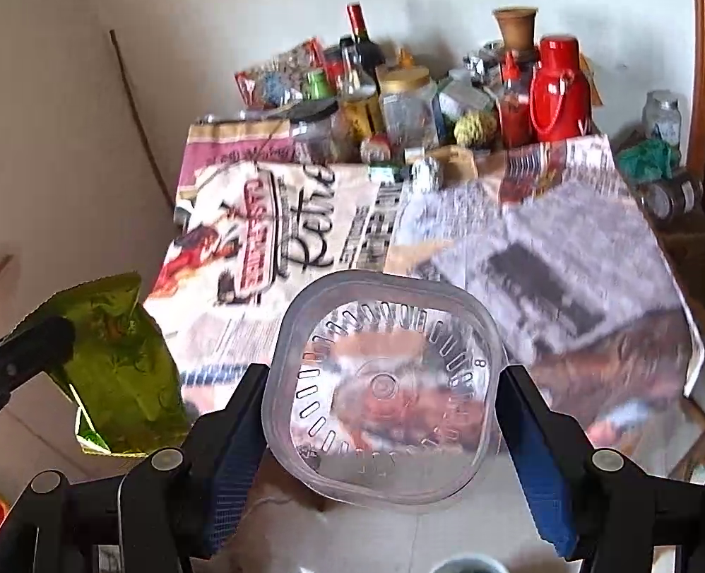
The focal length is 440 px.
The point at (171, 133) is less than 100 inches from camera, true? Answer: Yep
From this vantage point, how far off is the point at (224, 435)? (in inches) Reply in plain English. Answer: That's 3.4 inches.
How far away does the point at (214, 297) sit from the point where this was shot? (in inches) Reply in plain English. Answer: That's 24.5 inches.
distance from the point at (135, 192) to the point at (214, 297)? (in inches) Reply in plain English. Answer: It's about 28.5 inches.
